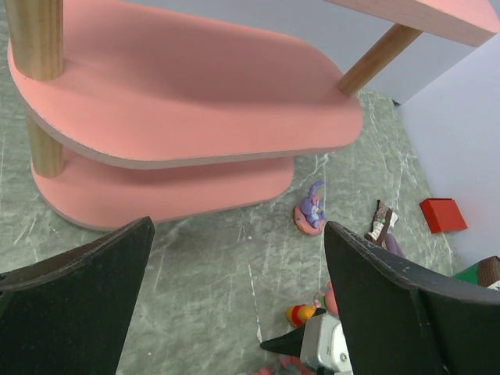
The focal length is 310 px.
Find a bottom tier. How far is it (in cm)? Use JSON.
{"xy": [98, 195], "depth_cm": 37.0}
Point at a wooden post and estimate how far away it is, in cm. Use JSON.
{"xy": [400, 35], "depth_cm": 34.5}
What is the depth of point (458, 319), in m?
0.053
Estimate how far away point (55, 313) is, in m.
0.077
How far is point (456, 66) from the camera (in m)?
0.829
